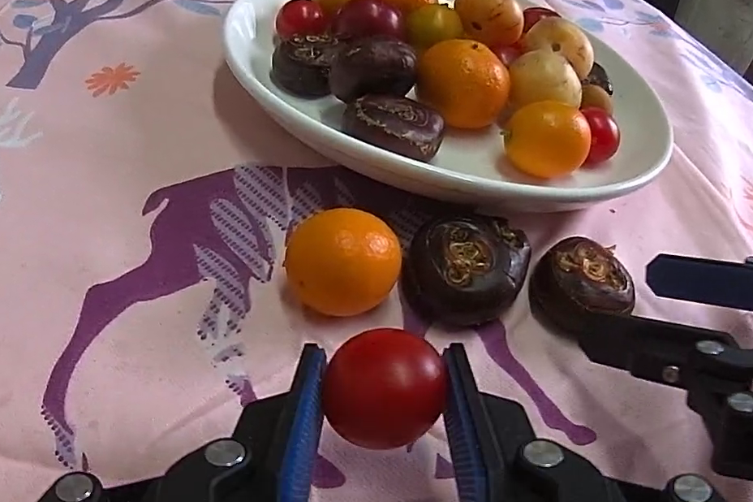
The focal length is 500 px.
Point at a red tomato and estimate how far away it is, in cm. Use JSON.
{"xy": [386, 382], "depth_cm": 10.5}
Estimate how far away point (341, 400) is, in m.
0.107
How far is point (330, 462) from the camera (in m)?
0.133
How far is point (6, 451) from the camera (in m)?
0.108
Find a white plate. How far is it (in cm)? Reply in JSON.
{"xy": [647, 128], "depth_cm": 25.1}
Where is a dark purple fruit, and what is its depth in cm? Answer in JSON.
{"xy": [467, 264], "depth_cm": 16.8}
